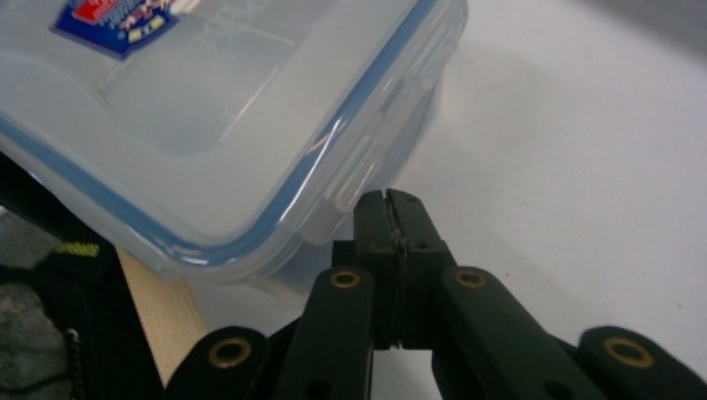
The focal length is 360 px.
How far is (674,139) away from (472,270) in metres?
0.128

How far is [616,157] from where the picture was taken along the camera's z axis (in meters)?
0.143

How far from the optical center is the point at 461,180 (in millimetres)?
150

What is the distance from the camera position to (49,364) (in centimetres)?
20.4

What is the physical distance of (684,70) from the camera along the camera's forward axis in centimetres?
15.4

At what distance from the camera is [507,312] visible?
0.202ft

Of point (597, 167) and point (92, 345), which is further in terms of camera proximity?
point (92, 345)

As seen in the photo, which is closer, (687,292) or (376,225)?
(376,225)

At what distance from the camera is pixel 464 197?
14.7 centimetres

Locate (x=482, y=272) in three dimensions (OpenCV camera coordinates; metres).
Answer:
(0.027, 0.015, 0.075)

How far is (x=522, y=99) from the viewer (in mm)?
163

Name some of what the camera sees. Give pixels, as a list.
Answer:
- end latch (350, 179)

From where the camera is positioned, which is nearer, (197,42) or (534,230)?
(534,230)

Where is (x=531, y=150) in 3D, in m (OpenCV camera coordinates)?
(0.075, -0.021, 0.151)

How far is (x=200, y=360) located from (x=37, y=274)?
0.269 meters

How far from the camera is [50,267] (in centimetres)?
25.8

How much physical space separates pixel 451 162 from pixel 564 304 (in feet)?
0.223

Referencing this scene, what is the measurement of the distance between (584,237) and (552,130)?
0.158 feet
